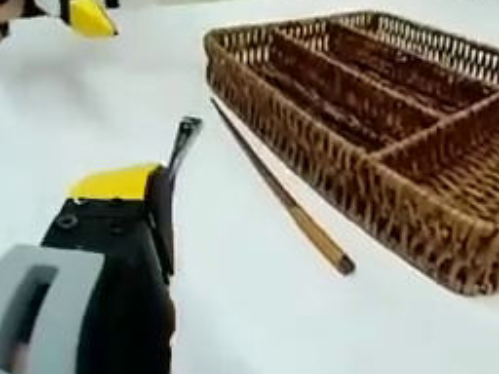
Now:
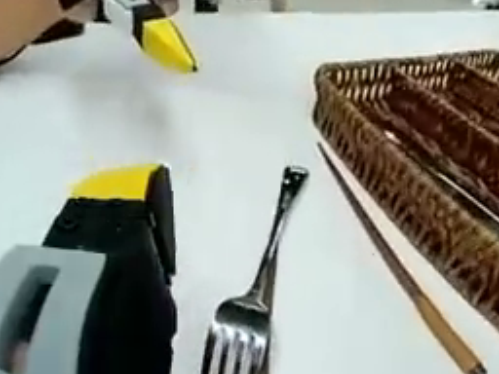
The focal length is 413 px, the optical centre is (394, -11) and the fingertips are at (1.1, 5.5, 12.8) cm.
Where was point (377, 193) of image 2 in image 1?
[259, 130]
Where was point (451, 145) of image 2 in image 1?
[325, 88]
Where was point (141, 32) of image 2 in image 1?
[68, 9]
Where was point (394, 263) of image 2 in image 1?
[273, 182]
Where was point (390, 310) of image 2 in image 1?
[269, 220]
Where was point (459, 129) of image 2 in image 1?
[329, 73]
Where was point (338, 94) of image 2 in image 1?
[226, 56]
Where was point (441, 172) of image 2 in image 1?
[318, 111]
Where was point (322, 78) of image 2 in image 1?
[210, 42]
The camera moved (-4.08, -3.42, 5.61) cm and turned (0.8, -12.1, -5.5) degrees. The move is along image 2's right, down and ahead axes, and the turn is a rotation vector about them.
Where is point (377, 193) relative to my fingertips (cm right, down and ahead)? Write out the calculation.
Match in image 1: (259, 130)
Lens distortion: too large to triangulate
Depth by eye ~ 26.7 cm
Right of the camera ~ -1.3 cm
Down from the camera ~ 14.5 cm
Offset = (right, down, depth) - fingertips = (-1.3, 14.5, 26.7) - (1.1, 5.5, 12.8) = (-2.4, 9.0, 13.9) cm
Between the fingers? no
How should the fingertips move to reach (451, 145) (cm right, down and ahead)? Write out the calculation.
Match in image 1: (325, 88)
Lens distortion: too large to triangulate
Depth by eye ~ 32.4 cm
Right of the camera ~ 4.7 cm
Down from the camera ~ 13.0 cm
Offset = (right, down, depth) - fingertips = (4.7, 13.0, 32.4) - (1.1, 5.5, 12.8) = (3.6, 7.5, 19.6) cm
Between the fingers? no
